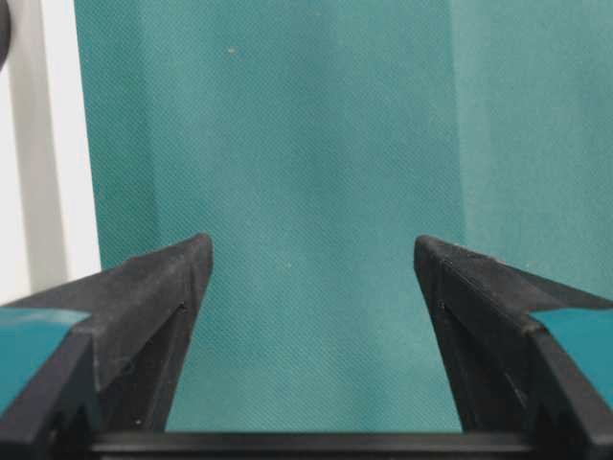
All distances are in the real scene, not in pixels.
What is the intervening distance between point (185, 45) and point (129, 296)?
5.82 inches

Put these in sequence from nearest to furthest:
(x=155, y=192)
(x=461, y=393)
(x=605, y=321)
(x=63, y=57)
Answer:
(x=605, y=321), (x=461, y=393), (x=63, y=57), (x=155, y=192)

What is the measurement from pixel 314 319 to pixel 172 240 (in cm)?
6.3

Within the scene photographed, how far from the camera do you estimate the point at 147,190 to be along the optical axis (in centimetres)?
23.4

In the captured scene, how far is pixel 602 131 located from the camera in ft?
0.779

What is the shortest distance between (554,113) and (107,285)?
190mm

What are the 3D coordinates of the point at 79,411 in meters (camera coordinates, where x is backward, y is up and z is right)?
(-0.092, -0.028, -0.033)

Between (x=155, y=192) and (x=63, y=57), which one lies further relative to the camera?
(x=155, y=192)

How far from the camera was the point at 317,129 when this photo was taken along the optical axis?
235 mm

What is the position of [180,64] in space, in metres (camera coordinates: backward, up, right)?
(-0.234, 0.062, -0.044)

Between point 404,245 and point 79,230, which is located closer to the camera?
point 79,230

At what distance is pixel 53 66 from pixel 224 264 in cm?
9.2

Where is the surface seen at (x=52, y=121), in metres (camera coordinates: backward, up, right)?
(-0.192, 0.033, -0.077)

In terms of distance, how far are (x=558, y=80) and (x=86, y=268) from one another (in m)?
0.189

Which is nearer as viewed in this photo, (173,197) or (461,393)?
(461,393)

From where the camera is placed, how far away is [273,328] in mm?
236

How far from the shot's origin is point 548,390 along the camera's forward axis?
0.295 feet

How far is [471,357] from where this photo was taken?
0.432 feet

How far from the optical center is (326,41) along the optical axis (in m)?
0.235

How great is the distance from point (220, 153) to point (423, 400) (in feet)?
0.405

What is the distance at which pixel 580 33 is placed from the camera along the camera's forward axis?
0.237m

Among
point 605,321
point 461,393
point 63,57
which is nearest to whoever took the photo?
point 605,321

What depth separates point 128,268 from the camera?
12.9cm
